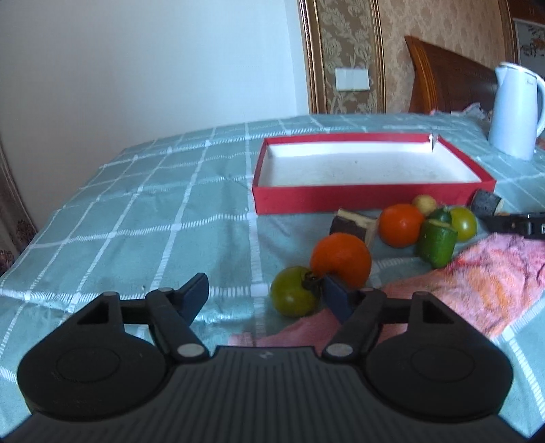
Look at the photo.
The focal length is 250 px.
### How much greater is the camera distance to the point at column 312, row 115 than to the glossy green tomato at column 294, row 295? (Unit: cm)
52.2 cm

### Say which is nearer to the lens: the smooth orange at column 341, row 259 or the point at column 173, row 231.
the smooth orange at column 341, row 259

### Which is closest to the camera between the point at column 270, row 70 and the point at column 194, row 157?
the point at column 194, row 157

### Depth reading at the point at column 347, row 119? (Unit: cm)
61.5 cm

